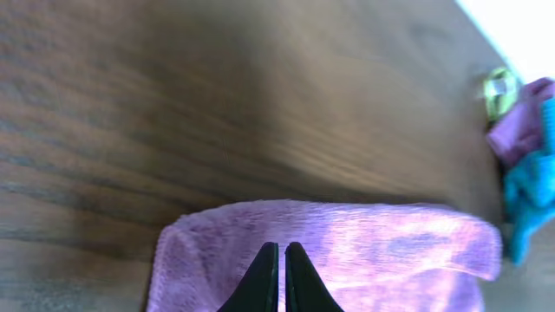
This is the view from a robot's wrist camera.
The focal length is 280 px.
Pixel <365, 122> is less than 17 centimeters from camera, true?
No
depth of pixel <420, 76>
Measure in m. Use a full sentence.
Along the camera's viewing axis, pixel <420, 76> is 0.279 meters out.
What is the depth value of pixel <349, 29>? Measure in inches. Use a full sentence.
The distance between the lens and pixel <349, 29> is 8.6 inches.
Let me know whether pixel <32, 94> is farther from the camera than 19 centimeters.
No
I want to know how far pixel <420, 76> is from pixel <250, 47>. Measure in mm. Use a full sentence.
From pixel <420, 76> to pixel <250, 47> it is 197 millimeters.
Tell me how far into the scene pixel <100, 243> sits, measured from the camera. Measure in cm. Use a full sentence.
The distance between the lens and pixel <100, 243> is 11.2 centimeters.
